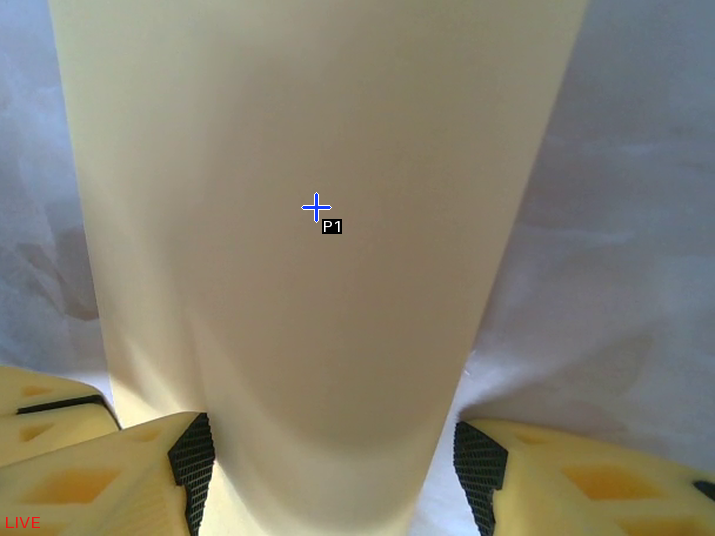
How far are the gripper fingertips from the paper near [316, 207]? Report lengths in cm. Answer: Approx. 4.7 centimetres
